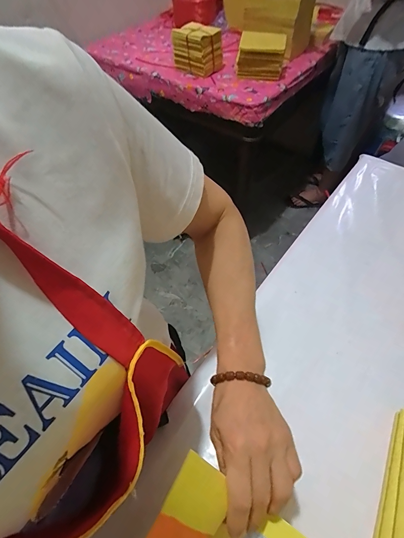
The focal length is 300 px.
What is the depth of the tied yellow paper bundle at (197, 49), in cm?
117.0
